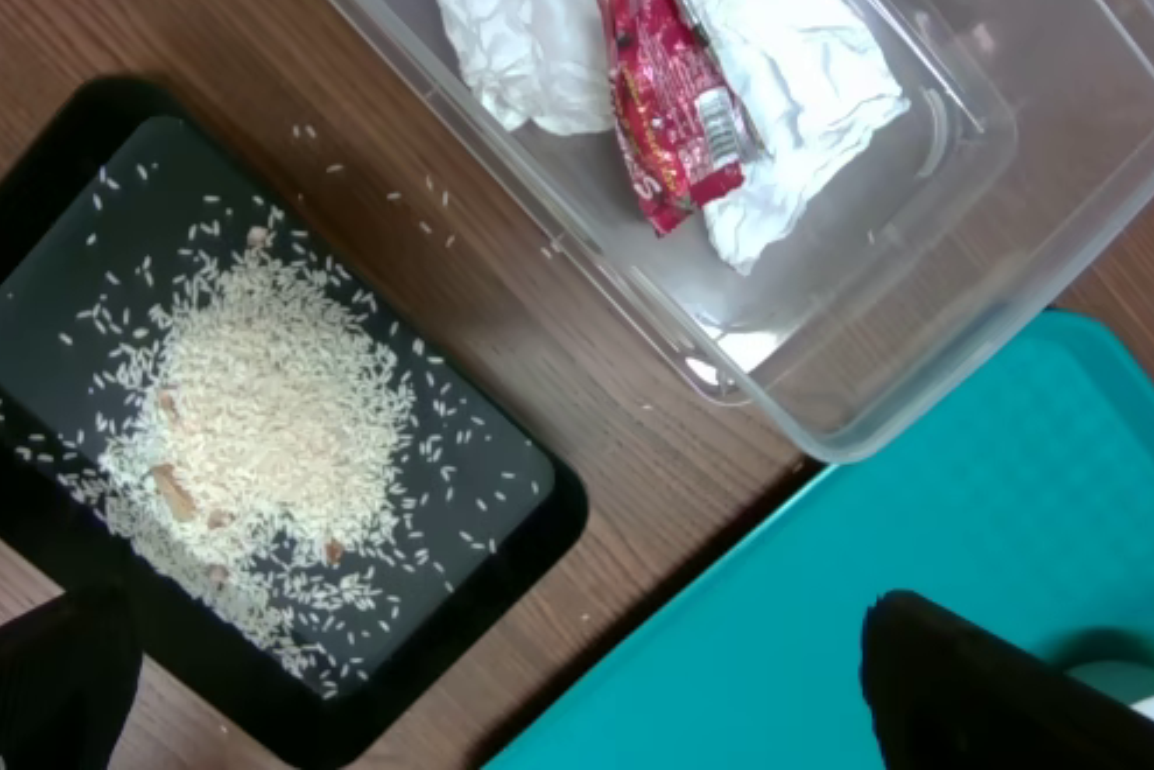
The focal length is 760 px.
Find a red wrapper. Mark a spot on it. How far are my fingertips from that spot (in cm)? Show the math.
Where the fingertips would meet: pixel (498, 620), depth ≈ 9.5 cm
Red wrapper: pixel (681, 131), depth ≈ 31.8 cm
Ahead = object depth - fingertip depth = 31.8 - 9.5 = 22.3 cm
Right of the fingertips ≈ 7.5 cm
Down from the fingertips ≈ -12.6 cm
Distance = sqrt(ahead^2 + right^2 + down^2) = sqrt(22.3^2 + 7.5^2 + (-12.6)^2) = 26.7 cm
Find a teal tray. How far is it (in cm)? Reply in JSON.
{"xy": [1045, 509], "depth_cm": 38.3}
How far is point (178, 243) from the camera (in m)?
0.337
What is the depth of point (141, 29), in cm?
32.7
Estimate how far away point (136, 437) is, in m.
0.350
